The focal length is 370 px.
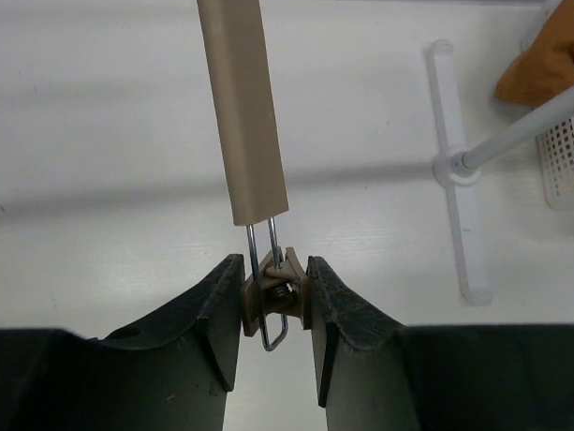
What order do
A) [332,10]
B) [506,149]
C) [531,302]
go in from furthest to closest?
[332,10], [531,302], [506,149]

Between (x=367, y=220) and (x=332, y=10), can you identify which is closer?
(x=367, y=220)

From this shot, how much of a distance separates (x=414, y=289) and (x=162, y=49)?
467 mm

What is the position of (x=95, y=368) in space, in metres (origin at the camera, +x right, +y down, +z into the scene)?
(-0.017, 0.013, 0.032)

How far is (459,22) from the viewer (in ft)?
1.832

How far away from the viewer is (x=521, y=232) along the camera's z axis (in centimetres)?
51.3

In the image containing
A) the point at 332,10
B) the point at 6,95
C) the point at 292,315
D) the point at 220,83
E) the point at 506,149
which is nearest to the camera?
the point at 292,315

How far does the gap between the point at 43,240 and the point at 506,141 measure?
1.783 feet

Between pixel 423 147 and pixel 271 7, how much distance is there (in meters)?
0.295

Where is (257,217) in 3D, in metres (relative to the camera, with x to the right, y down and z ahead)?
(-0.010, 0.001, 0.122)

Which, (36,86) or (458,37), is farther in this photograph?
(458,37)

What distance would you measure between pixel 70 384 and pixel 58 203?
0.491 meters

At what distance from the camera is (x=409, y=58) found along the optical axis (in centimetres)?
53.8

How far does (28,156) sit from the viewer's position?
45.1cm

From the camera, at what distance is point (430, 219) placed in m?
0.500

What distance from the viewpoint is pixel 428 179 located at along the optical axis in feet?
1.672

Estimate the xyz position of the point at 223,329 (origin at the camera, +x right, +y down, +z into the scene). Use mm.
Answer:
(-13, 24, 76)

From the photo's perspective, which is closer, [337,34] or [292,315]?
[292,315]

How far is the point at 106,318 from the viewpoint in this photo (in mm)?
433

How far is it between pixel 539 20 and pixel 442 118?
19.4cm

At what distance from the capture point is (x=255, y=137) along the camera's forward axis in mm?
122

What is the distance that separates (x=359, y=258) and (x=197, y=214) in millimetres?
217

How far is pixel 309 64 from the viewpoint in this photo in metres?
0.518
